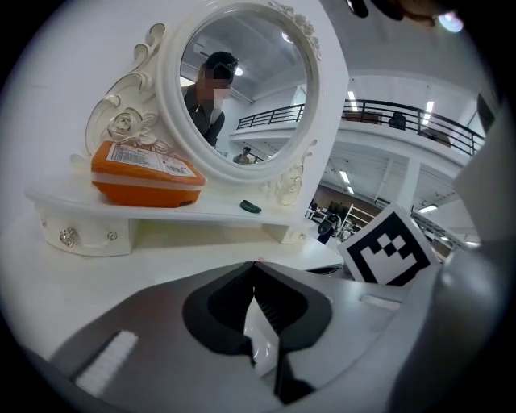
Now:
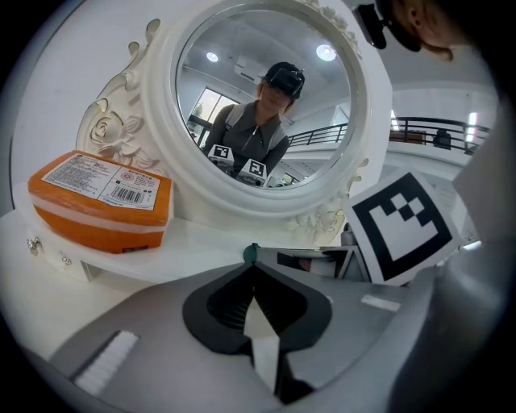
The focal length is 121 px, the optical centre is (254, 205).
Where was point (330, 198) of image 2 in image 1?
[289, 169]
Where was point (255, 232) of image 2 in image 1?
[243, 194]
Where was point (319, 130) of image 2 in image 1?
[280, 109]
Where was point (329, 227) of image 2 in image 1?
[290, 188]
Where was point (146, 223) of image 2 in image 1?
[195, 183]
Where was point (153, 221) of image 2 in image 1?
[198, 182]
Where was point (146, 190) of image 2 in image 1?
[182, 167]
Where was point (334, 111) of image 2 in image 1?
[295, 91]
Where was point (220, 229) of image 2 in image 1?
[219, 195]
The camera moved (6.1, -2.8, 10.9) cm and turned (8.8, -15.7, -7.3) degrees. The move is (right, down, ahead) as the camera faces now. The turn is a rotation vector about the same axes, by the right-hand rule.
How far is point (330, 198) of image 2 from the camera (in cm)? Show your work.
Match in image 1: (289, 169)
Lens distortion: too large to triangulate
Depth by eye ≈ 27.5 cm
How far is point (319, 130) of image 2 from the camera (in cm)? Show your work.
Match in image 1: (280, 109)
Lens distortion: too large to triangulate
Depth by eye ≈ 344.3 cm
